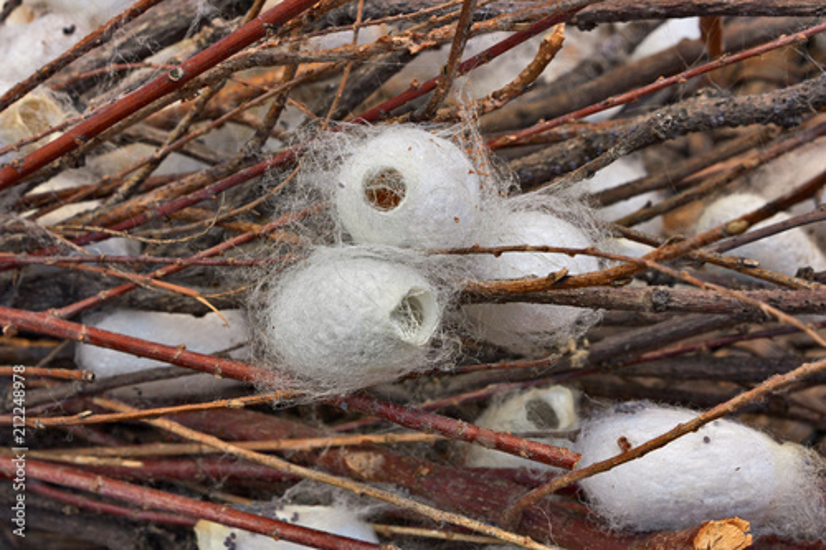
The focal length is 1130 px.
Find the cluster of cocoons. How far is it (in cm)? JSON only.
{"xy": [389, 268], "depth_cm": 18.9}
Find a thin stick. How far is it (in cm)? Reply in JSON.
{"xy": [332, 481], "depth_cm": 20.4}
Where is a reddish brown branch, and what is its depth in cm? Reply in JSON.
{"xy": [458, 431], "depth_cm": 19.3}
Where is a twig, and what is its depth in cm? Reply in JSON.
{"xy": [245, 445], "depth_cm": 22.6}
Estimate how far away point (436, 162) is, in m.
0.195
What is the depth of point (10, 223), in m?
0.222
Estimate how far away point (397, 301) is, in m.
0.184
